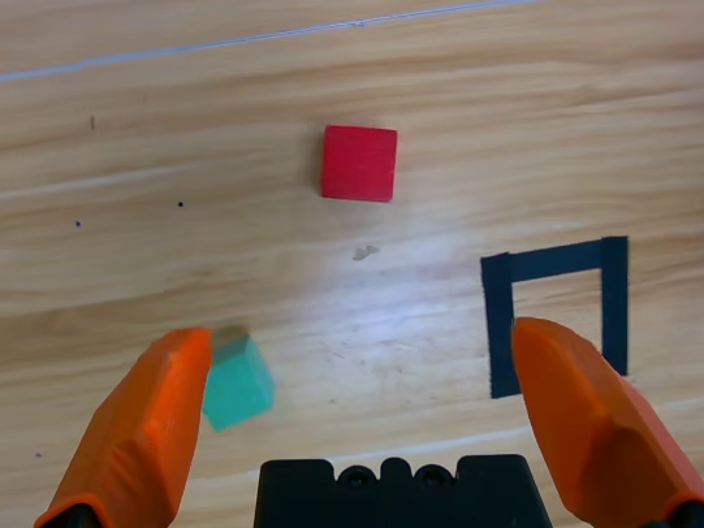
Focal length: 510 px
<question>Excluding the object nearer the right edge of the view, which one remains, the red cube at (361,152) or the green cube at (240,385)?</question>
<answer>the green cube</answer>
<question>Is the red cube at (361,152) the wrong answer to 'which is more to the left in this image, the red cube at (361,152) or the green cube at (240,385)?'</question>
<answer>yes</answer>
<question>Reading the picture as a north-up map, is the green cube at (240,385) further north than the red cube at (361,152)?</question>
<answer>no</answer>
